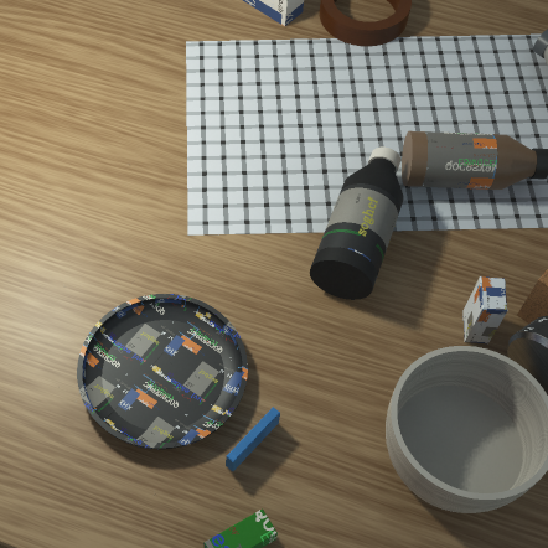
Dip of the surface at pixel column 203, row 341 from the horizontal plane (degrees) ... 1
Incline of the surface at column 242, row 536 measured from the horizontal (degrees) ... 0
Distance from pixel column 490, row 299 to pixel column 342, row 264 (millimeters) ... 129
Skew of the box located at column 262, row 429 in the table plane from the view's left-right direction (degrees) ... 50
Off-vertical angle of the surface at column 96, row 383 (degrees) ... 68
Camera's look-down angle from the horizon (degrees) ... 58
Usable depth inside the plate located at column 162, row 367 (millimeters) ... 14
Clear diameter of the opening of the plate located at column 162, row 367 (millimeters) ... 142
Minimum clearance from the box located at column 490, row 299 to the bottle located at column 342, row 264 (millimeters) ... 84
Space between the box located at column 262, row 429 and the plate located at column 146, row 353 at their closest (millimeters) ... 23
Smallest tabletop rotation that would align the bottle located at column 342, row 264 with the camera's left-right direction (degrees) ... 71
